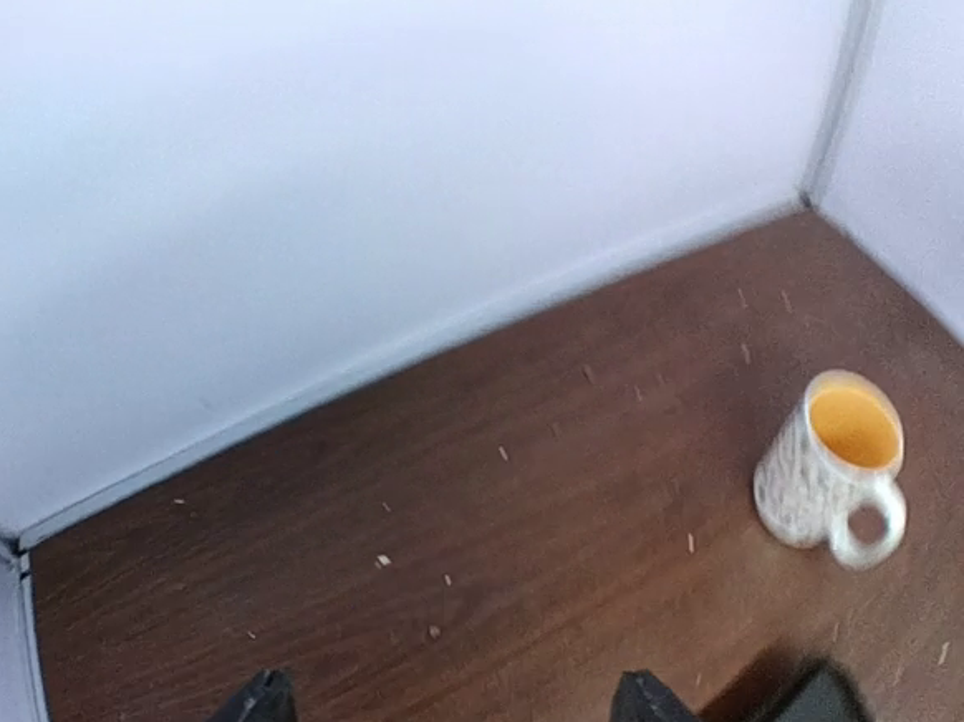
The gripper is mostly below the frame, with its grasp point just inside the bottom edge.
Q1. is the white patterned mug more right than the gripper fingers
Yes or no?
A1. Yes.

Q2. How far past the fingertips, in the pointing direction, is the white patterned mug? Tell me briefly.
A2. 22.3 centimeters along the approach axis.

